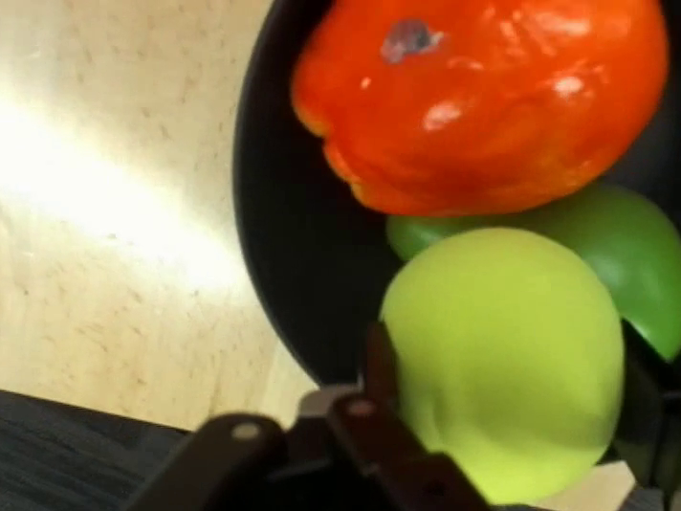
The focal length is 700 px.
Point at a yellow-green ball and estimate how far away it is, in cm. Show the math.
Pixel: (497, 309)
Edge pixels: (482, 229), (538, 499)
Span in the image = √((538 - 482)² + (499 - 229)²) = 276 px
Real span ≈ 6.1 cm
Distance = focal length × real span / span in the image = 700 × 6.1 / 276 = 15.5 cm
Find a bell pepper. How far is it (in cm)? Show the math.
Pixel: (476, 101)
Edge pixels: (295, 108), (656, 108)
Span in the image = 656 - 295 = 361 px
Real span ≈ 8.5 cm
Distance = focal length × real span / span in the image = 700 × 8.5 / 361 = 16.5 cm
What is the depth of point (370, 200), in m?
0.18
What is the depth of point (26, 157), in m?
0.23
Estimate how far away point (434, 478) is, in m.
0.09
